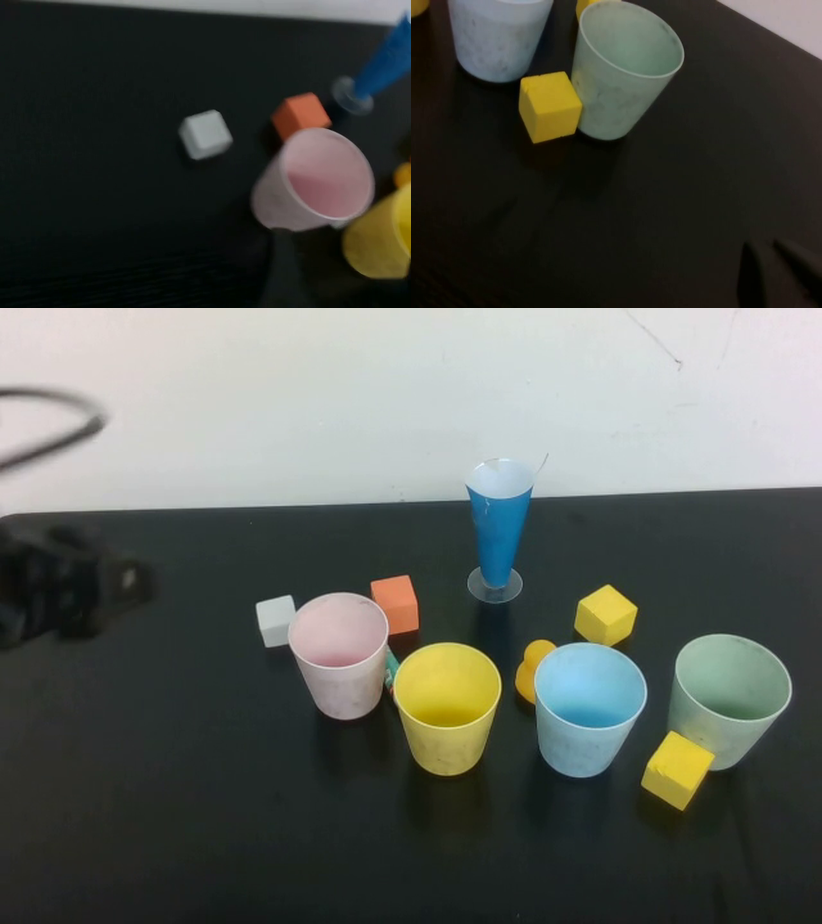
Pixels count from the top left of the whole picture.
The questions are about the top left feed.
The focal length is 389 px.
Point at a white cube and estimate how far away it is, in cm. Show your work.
Position in the image: (205, 133)
Opposite edges: (183, 145), (226, 124)
Apparent span = sqrt((226 - 183)^2 + (145 - 124)^2) = 48 px
Actual span: about 4.8 cm
Distance from the camera = focal length * actual span / apparent span = 389 * 4.8 / 48 = 38.9 cm
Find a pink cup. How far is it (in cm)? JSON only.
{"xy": [315, 180], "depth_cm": 34.8}
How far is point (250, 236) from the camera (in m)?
0.359
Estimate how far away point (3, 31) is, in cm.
40.0
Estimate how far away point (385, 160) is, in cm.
44.9
